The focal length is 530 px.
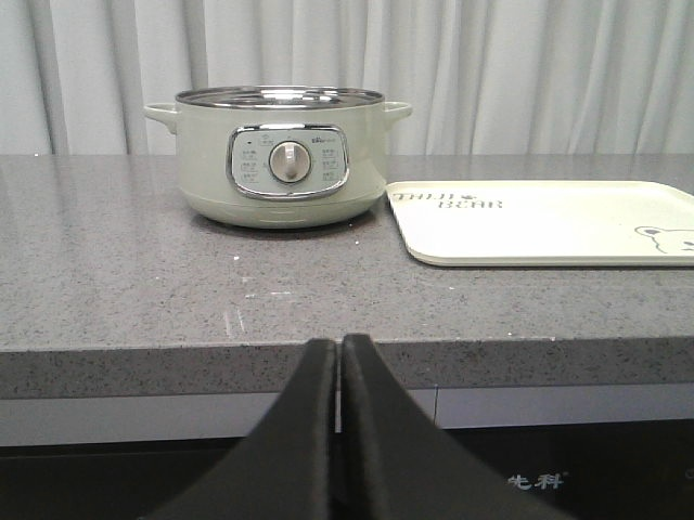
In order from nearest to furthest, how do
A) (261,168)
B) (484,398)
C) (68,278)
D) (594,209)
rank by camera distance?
(484,398) → (68,278) → (261,168) → (594,209)

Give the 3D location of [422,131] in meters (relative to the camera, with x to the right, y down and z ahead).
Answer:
(0.160, -0.193, 0.987)

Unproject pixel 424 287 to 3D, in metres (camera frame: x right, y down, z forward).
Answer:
(0.076, 0.043, 0.456)

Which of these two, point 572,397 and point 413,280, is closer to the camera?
point 572,397

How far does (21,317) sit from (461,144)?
79.0cm

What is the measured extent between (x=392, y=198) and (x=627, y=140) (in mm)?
613

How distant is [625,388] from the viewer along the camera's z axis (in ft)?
1.350

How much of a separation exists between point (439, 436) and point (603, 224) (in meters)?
0.596

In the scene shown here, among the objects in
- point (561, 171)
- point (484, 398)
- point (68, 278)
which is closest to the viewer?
point (484, 398)

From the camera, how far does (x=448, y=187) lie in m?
0.738

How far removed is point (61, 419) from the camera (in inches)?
15.39

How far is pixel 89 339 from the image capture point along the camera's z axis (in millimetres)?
377

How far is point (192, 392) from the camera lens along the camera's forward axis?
386mm

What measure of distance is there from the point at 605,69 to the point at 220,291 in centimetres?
83.9

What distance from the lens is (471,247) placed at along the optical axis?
520mm

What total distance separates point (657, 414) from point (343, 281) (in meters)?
0.269

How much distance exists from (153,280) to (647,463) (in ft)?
1.455

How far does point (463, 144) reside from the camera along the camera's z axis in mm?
999

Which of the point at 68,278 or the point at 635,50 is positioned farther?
the point at 635,50

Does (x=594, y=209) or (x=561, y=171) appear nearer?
(x=594, y=209)

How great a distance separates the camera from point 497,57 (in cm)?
93.6

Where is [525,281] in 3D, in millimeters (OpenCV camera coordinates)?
(166, 39, 472)

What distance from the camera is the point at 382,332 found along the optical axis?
1.277ft
